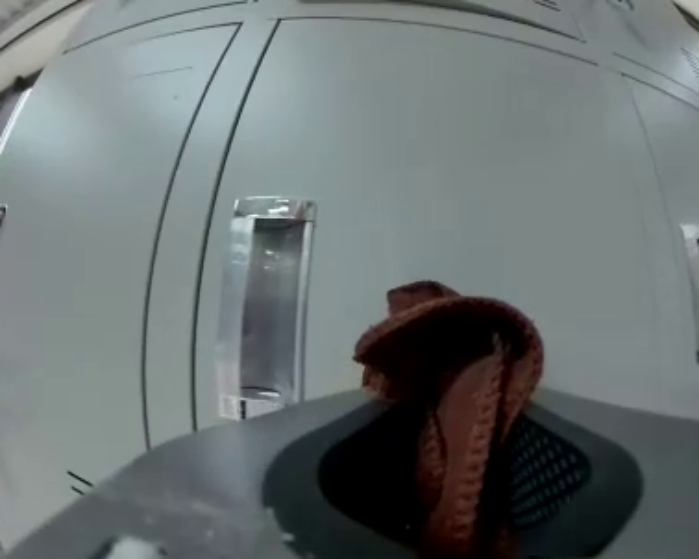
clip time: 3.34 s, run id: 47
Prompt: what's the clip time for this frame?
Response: The clip time is 3.34 s.

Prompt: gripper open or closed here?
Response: Can't tell, jaws aren't clearly visible.

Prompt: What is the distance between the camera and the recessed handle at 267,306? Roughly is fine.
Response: Roughly 5 in.

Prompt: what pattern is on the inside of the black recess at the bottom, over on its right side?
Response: It has a grid-like mesh pattern.

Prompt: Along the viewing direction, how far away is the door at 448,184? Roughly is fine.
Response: Its depth is about 5 in.

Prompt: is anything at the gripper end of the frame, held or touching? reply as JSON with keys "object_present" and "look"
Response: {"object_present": true, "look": "curled reddish-brown piece with ridged edges"}

